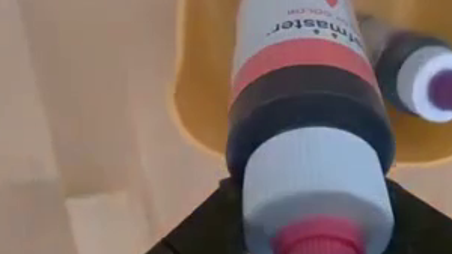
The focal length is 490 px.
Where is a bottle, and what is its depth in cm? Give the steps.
Position in the image: (309, 151)
Opposite edges: (227, 165), (385, 169)
Size in pixels = √((385 - 227)² + (169 - 165)²) = 158 px
Actual size ≈ 2.9 cm
Distance from the camera = focal length · actual size / size in pixels = 490 · 2.9 / 158 = 9.0 cm
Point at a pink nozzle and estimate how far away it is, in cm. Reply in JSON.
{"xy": [317, 245], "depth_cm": 7.5}
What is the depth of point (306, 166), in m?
0.08
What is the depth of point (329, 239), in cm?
7.6
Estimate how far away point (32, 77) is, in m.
0.26
